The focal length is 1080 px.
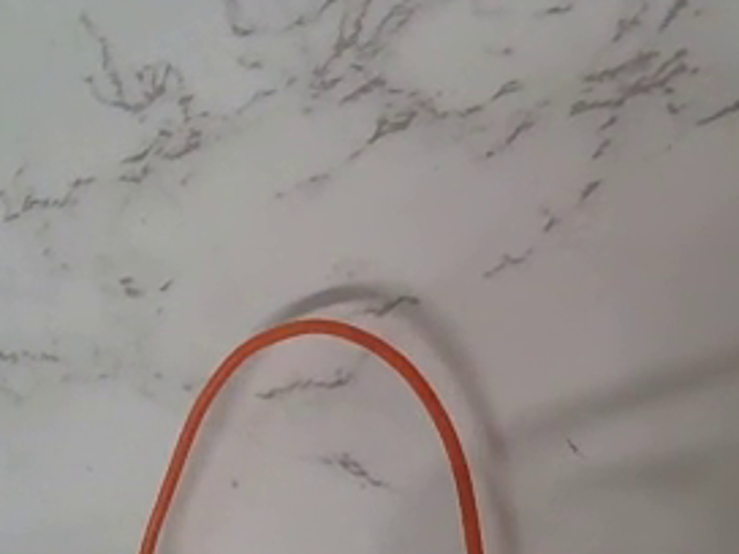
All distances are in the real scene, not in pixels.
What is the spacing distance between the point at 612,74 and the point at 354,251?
41 millimetres

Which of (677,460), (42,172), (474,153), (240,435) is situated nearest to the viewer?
(677,460)

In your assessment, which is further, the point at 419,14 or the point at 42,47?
the point at 42,47

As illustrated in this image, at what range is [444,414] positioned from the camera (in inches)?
5.10

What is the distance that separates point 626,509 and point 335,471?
0.137ft

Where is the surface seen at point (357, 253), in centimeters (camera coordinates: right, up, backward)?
(-0.1, 0.3, -14.1)

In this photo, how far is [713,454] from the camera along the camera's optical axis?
108mm

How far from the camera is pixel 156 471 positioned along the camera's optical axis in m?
0.16

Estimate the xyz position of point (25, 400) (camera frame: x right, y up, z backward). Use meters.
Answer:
(-0.054, -0.020, -0.182)

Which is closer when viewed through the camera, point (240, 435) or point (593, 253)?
point (593, 253)

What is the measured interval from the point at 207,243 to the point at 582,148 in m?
0.06

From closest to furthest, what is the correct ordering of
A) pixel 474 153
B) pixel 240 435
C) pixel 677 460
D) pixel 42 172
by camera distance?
pixel 677 460 → pixel 474 153 → pixel 240 435 → pixel 42 172

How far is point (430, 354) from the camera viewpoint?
5.20 inches

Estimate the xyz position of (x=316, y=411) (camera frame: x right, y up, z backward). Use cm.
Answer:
(-0.7, -1.8, -14.3)

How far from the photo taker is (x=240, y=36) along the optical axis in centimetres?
15.8

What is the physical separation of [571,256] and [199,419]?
0.06 m

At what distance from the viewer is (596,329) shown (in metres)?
0.12

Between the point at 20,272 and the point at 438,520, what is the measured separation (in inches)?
3.54

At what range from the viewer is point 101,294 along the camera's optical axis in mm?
172

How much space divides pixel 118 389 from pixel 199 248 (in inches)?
1.04

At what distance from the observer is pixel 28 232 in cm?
18.5

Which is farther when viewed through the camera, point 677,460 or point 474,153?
point 474,153

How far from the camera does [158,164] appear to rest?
0.546ft
